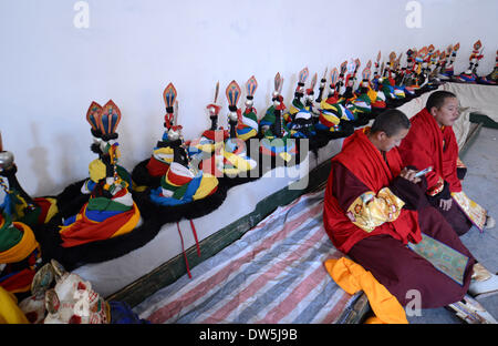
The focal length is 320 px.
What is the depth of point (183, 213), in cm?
160.2
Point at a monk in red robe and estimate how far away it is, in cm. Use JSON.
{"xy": [390, 216], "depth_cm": 163.4}
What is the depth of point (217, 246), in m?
1.844
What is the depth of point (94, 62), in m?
1.680
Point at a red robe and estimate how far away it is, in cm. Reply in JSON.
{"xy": [374, 181], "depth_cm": 174.8}
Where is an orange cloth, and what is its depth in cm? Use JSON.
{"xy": [370, 287], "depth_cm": 156.8}
